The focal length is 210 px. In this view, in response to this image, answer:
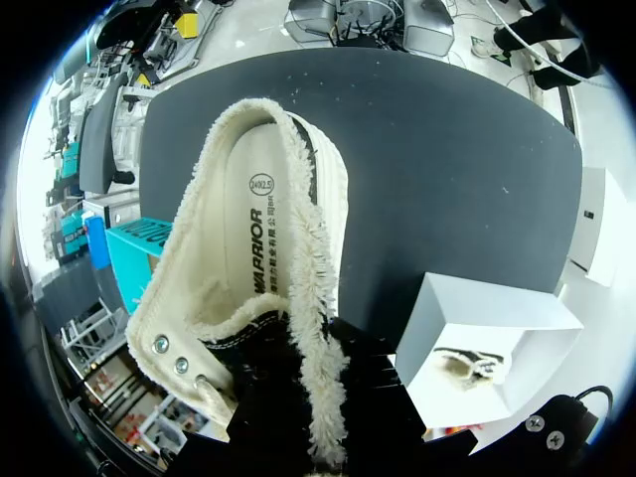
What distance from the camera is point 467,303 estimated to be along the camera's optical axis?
0.234 metres

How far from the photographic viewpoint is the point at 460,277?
311 millimetres

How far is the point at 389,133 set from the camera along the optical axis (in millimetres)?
279

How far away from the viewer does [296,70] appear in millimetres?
275

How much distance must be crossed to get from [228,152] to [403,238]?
0.955 ft

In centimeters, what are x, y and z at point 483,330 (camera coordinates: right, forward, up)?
(19.6, 18.7, -10.6)

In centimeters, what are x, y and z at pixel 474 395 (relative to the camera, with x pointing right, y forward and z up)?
(35.7, 30.1, -35.7)

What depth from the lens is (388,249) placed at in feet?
1.094

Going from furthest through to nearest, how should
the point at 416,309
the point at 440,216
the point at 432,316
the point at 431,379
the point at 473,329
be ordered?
the point at 431,379 > the point at 416,309 > the point at 440,216 > the point at 432,316 > the point at 473,329

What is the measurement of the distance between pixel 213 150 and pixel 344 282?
320mm

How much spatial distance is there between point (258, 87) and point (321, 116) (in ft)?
0.483

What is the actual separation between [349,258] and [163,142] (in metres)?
0.563

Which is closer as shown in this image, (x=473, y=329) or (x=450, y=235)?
(x=473, y=329)

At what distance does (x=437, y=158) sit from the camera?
270 mm

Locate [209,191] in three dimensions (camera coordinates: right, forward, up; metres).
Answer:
(-0.058, 0.093, 0.027)

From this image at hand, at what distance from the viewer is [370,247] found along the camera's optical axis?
34.0 centimetres

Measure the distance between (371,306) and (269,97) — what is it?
1.402 feet

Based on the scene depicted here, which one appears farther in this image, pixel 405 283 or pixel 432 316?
pixel 405 283

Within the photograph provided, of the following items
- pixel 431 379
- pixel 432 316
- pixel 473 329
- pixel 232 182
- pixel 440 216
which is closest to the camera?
pixel 232 182

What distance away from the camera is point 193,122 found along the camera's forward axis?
0.354 metres

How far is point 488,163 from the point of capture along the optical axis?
245 millimetres

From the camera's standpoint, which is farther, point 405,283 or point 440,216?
point 405,283

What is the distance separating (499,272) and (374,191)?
282mm
